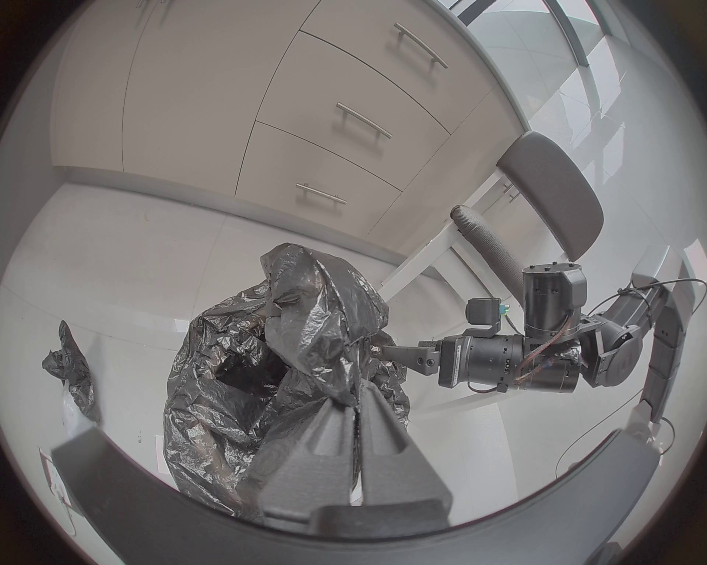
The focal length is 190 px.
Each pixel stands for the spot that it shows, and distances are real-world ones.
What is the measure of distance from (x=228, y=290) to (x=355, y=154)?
1.585 feet

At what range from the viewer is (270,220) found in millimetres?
630

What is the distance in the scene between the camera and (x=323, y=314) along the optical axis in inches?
2.82

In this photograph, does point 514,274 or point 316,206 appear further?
point 316,206

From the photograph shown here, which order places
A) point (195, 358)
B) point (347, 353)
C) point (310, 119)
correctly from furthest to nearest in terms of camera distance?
point (310, 119)
point (195, 358)
point (347, 353)

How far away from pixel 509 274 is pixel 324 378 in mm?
263

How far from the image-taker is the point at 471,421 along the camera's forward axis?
0.606m

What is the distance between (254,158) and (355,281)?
508 mm

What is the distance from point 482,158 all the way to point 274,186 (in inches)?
25.64

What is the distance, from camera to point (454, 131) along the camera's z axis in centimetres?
40.1

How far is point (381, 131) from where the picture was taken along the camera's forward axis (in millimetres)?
376

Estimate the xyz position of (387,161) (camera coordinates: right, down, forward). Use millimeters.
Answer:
(93, -339, 469)

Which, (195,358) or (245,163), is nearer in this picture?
(195,358)

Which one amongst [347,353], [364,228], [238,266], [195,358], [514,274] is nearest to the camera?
[347,353]

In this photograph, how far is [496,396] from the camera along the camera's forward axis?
1.005 feet

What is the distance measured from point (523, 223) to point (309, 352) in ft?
3.782

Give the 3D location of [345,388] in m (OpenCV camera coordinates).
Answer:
(-0.003, 0.039, 0.065)

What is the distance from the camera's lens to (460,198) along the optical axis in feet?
1.980

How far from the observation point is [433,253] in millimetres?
281

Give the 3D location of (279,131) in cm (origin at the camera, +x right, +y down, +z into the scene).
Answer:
(-17.5, -35.8, 35.7)

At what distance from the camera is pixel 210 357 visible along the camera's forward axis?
0.483 ft

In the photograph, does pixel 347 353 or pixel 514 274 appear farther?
pixel 514 274

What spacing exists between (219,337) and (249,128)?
0.461 m
